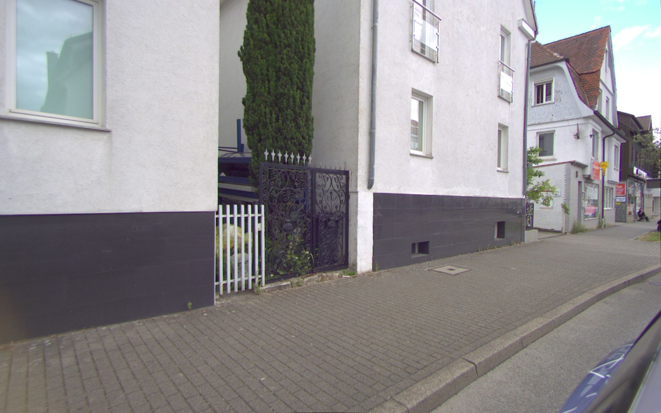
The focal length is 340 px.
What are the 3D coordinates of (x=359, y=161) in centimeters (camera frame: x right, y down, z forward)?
(62, -73, 632)

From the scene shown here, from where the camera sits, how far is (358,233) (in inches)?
250

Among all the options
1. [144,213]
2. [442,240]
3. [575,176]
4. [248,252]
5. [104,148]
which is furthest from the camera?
[575,176]

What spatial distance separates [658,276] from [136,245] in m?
10.1

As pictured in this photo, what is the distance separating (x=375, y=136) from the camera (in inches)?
250

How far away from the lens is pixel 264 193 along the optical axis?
5776 millimetres

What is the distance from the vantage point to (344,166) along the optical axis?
651cm

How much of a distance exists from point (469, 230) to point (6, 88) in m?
9.25

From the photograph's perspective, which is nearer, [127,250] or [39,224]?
[39,224]

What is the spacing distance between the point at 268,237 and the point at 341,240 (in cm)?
164

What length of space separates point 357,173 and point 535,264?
4.81 m

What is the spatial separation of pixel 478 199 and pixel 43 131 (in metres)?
9.34

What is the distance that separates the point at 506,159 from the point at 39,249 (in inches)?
464

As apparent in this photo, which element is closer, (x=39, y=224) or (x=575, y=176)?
(x=39, y=224)

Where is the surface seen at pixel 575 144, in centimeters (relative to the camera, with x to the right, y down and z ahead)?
(1359, -304, 1864)

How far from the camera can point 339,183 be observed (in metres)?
6.67

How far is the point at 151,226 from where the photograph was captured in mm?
3828

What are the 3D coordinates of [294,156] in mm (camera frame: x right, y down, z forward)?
(-521, -733, 5584)

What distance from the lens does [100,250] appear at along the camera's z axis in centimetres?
354

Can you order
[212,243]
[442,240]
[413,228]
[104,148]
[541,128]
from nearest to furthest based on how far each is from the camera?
[104,148], [212,243], [413,228], [442,240], [541,128]

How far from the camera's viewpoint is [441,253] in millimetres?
8223

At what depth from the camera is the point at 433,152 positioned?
26.1 ft
